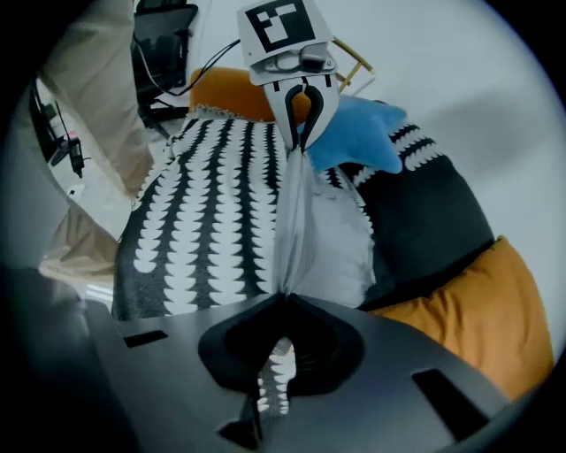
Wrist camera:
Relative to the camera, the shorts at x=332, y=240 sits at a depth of 0.253 meters.
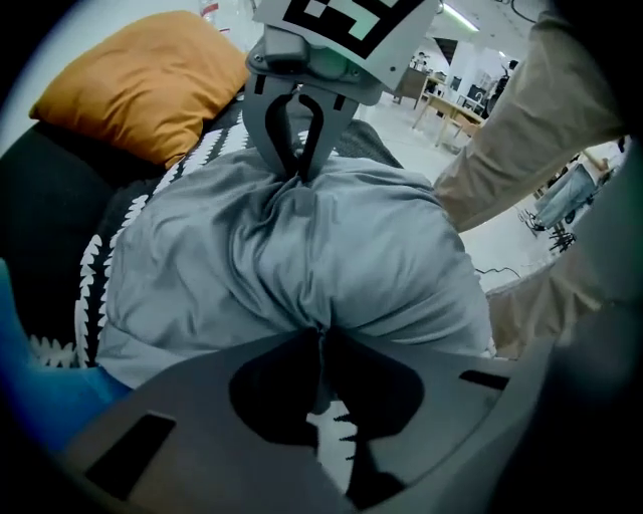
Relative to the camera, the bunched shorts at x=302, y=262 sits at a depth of 0.114 meters.
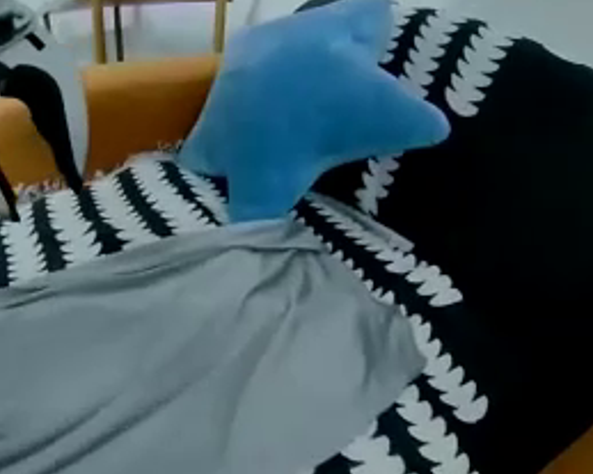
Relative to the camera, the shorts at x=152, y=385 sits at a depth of 0.230 meters.
